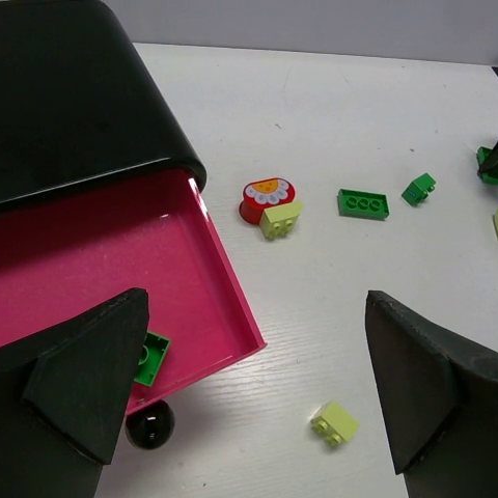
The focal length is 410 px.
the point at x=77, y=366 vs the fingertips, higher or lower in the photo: lower
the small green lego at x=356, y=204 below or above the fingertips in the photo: above
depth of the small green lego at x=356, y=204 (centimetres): 52.0
